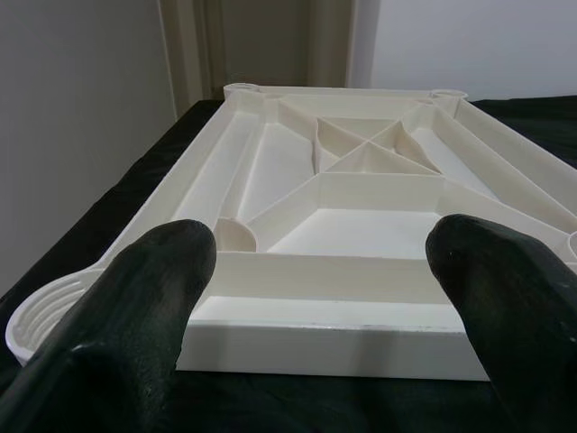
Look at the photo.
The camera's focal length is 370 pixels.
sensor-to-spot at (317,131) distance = 0.346m
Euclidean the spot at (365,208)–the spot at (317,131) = 0.123m
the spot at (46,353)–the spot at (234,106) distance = 0.368m
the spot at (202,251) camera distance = 0.092m
